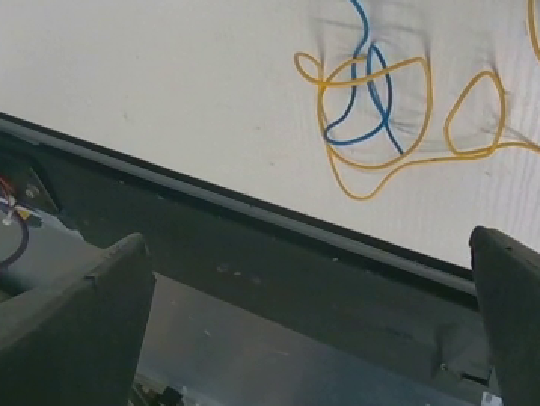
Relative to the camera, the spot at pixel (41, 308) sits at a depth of 10 cm.
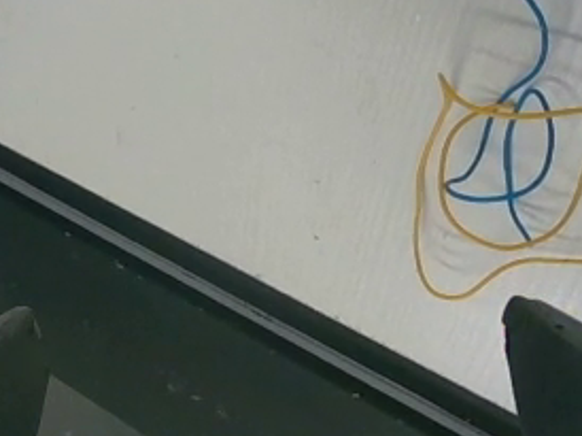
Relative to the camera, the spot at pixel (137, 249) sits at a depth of 45 cm.
